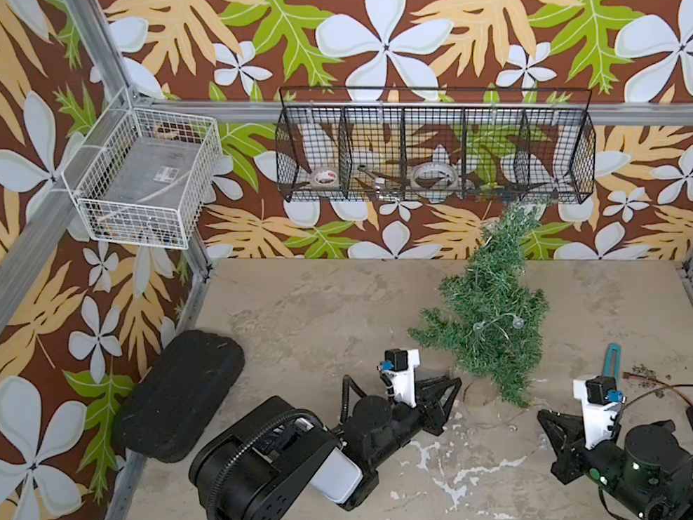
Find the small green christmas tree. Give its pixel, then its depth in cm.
(489, 325), 78.4 cm
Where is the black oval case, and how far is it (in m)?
(170, 409), 0.911 m
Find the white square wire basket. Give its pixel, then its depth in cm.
(146, 175), 87.5 cm
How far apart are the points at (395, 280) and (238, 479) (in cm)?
76.3
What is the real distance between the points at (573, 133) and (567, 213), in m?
0.235
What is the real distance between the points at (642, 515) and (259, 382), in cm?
73.3
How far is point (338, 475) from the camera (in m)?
0.650
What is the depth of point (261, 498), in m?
0.486
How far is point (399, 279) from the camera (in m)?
1.214
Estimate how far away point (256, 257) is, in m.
1.262
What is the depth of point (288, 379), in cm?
104.3
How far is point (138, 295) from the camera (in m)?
1.013
